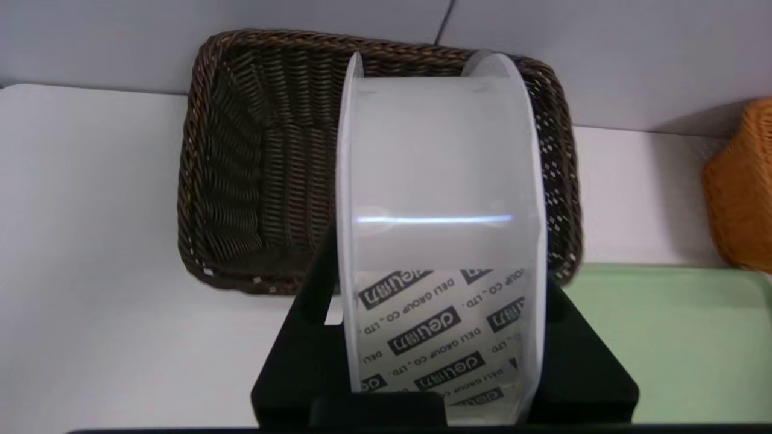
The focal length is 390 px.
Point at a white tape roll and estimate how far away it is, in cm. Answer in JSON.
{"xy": [443, 232], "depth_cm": 6.8}
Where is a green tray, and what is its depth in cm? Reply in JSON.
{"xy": [679, 320], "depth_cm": 40.2}
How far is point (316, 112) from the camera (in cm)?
37.4
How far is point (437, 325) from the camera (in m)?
0.07
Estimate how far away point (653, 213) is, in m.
0.44
